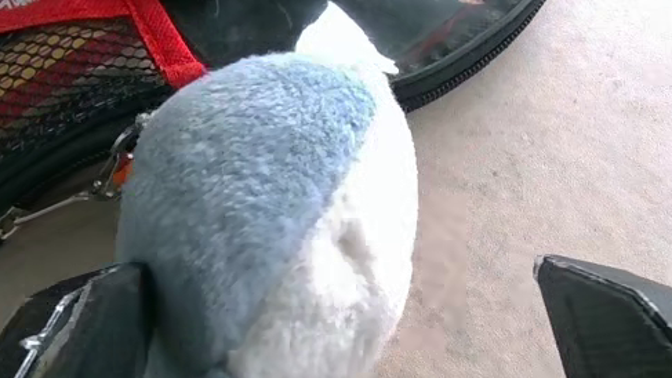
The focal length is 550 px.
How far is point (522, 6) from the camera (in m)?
0.163
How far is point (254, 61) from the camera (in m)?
0.099
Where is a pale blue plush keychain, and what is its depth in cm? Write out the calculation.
Pixel: (269, 203)
Opposite edges: (150, 268), (410, 254)
Apparent size = √((410 - 150)² + (268 - 254)²) = 260 px
True size ≈ 4.5 cm
Depth = focal length × true size / apparent size = 550 × 4.5 / 260 = 9.5 cm
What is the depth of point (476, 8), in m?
0.162
